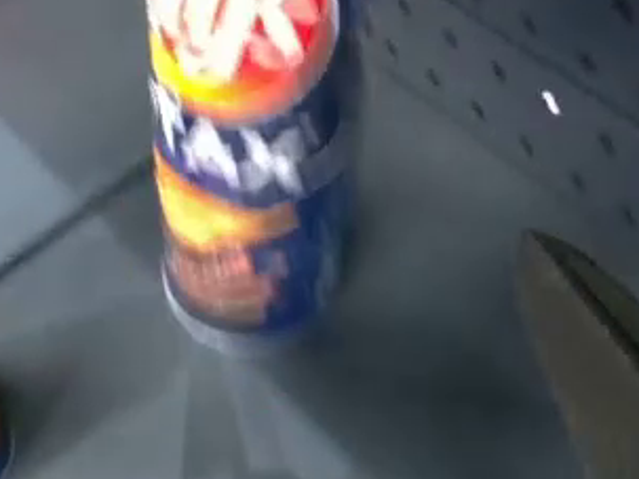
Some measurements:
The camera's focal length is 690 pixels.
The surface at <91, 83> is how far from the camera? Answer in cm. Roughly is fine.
32 cm, roughly.
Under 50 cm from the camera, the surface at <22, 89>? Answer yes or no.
Yes.
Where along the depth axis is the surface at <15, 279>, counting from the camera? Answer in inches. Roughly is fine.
Approximately 10 in.
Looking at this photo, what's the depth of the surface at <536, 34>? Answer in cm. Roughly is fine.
Roughly 29 cm.
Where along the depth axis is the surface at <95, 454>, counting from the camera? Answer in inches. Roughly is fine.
About 9 in from the camera.
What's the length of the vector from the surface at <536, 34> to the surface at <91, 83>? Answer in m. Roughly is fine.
Just about 0.19 m.
